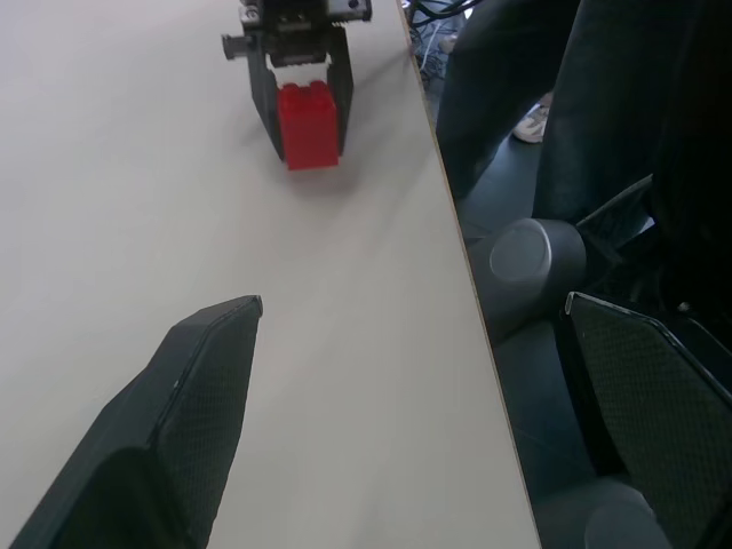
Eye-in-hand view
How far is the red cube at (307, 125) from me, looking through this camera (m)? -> 0.243 m
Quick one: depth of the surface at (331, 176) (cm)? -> 27.3 cm
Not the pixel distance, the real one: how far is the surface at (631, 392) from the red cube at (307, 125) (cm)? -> 20.9 cm
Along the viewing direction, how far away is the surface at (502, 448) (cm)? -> 19.2 cm
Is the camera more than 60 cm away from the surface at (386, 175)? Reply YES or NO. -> NO
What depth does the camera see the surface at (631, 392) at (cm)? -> 7.9 cm
